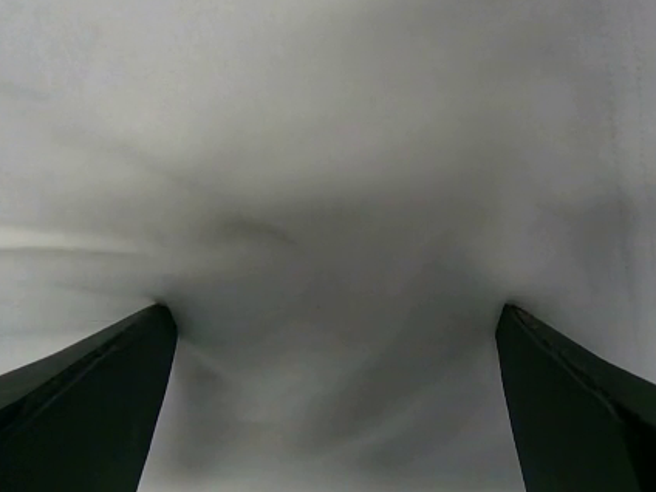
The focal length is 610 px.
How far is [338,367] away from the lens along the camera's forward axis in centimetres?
15.4

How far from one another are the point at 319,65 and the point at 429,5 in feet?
0.081

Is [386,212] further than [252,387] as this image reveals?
No

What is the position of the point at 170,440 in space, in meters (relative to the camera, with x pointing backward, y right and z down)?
(-0.166, -0.042, 0.053)

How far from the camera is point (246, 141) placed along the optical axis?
0.131m

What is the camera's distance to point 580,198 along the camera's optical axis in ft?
0.439

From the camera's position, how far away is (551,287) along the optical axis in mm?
143

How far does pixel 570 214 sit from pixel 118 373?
0.335 feet

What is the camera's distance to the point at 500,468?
0.166 meters

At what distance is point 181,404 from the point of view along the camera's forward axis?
0.527 feet

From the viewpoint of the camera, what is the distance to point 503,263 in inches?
5.55

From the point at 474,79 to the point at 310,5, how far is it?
3.6 centimetres

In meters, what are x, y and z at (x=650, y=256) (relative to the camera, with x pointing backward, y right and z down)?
(-0.139, 0.076, 0.002)

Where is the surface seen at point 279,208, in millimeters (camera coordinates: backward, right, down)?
(-137, -11, -8)

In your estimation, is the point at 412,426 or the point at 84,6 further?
the point at 412,426

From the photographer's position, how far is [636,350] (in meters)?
0.150

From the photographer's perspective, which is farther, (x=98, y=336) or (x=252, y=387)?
(x=252, y=387)

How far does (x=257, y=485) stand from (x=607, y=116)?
13.2cm

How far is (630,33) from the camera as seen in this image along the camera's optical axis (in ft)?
0.392

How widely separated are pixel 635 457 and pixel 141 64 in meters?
0.113

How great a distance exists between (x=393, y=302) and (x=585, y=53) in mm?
69
